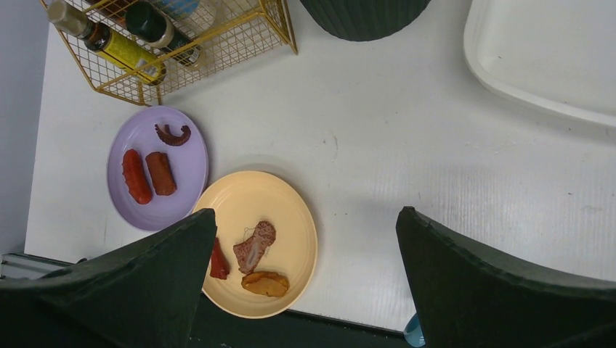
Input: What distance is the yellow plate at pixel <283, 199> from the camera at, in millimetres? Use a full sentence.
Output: Relative to the camera, the yellow plate at pixel <283, 199> sits at a depth of 435 mm.
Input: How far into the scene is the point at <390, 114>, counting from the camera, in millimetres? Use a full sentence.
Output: Looking through the camera, the point at <390, 114> is about 404 mm away.
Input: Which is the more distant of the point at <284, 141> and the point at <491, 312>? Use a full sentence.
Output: As for the point at <284, 141> and the point at <491, 312>, the farther away is the point at <284, 141>.
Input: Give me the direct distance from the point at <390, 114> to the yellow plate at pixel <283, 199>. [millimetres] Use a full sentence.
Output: Measured in 3D, the distance from the point at <390, 114> to the yellow plate at pixel <283, 199> is 182 mm.
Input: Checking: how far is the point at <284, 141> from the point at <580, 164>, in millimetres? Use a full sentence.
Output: Measured point to point, the point at <284, 141> and the point at <580, 164> are 351 mm apart.
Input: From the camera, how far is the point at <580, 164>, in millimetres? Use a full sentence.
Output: Seen from the camera, the point at <580, 164> lies at a depth of 337 mm.
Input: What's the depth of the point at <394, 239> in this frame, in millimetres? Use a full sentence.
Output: The point at <394, 239> appears at a camera distance of 393 mm.
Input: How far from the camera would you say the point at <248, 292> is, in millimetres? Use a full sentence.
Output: The picture puts the point at <248, 292> at a depth of 441 mm.
